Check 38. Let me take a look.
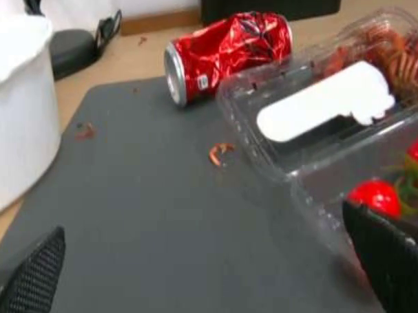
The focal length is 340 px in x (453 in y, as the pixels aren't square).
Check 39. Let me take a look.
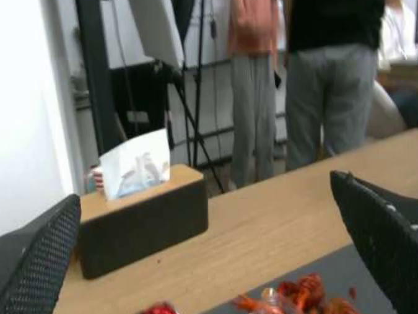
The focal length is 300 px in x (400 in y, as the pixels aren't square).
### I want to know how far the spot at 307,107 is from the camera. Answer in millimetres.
1146

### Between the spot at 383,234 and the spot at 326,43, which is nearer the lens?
spot at 383,234

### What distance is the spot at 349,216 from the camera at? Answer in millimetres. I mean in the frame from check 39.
112

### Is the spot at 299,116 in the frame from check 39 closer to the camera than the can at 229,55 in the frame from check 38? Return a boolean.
False

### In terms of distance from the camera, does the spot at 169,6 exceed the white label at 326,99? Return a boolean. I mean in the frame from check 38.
True

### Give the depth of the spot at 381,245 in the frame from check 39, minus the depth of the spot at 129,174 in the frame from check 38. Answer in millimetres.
-208

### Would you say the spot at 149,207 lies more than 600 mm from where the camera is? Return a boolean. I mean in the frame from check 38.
False

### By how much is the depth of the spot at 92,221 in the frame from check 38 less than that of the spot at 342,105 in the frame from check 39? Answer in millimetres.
824

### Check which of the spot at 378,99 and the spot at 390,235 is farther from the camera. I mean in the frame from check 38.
spot at 378,99

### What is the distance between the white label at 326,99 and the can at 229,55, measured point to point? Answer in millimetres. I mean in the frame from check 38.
120

